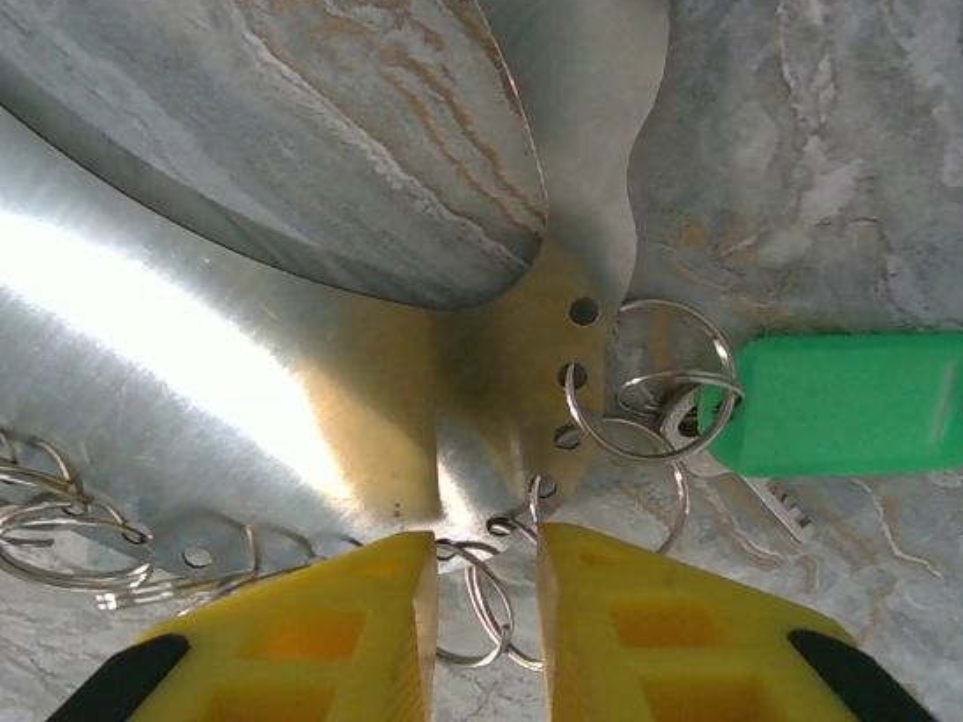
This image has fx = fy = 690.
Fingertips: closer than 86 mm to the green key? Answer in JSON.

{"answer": true}

